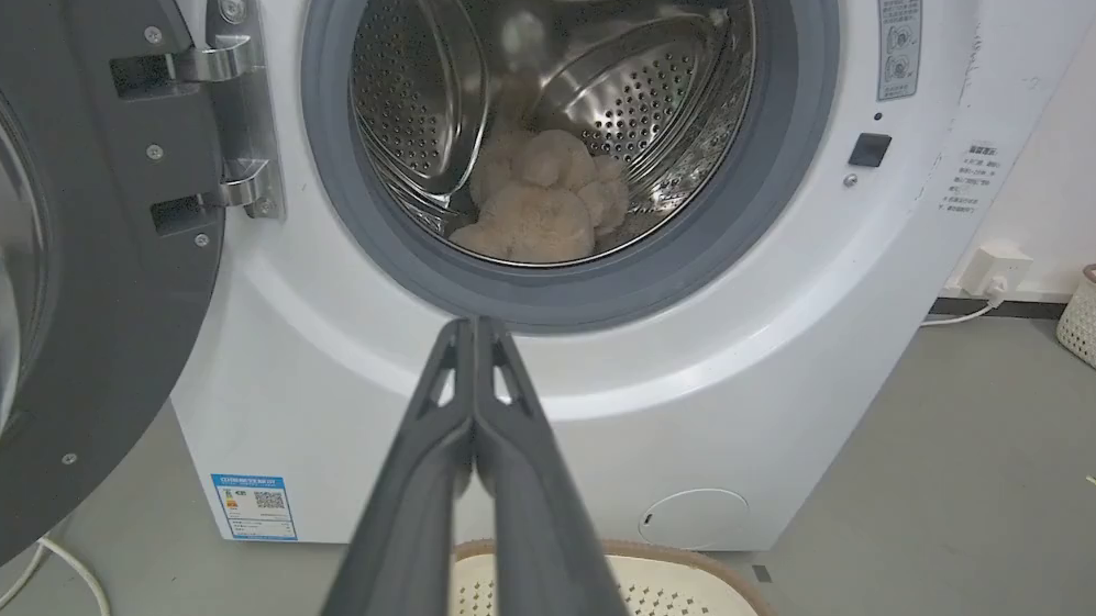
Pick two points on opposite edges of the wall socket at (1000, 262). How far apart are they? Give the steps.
Physical size ~ 11.8 cm
Opposite edges: (981, 295), (1012, 243)
Size in pixels = sqrt((1012 - 981)**2 + (295 - 243)**2) = 61 px
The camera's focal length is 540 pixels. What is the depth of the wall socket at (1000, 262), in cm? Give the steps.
Distance from the camera = focal length * physical size / size in pixels = 540 * 11.8 / 61 = 104.5 cm
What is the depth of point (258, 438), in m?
0.48
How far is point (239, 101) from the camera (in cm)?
32.7
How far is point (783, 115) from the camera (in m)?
0.35
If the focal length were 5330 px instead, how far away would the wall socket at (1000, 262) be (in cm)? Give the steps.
Distance from the camera = focal length * physical size / size in pixels = 5330 * 11.8 / 61 = 1031.0 cm
